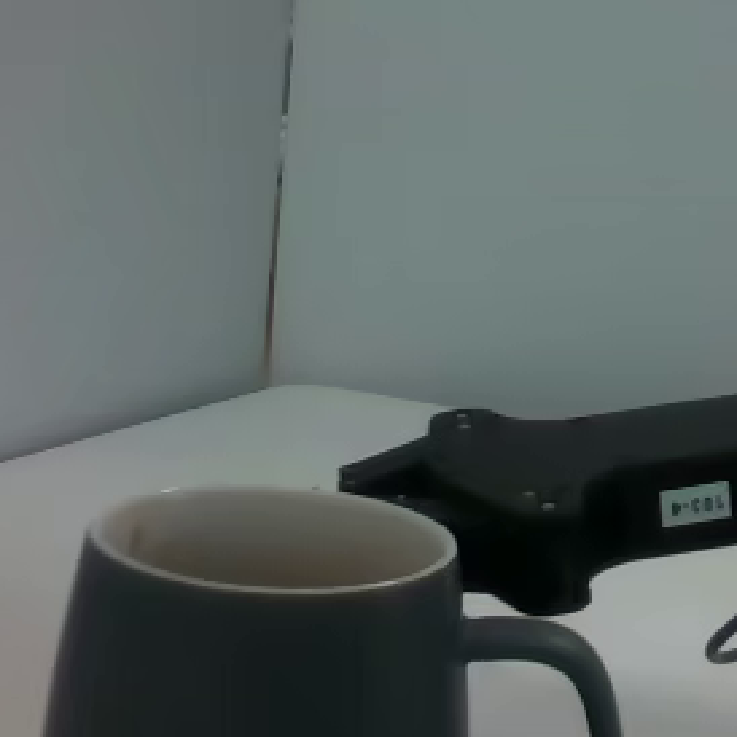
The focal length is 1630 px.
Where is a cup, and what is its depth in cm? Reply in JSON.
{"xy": [259, 668], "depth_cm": 28.7}
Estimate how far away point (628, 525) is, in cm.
41.0
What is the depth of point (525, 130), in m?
0.916
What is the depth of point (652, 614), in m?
0.590
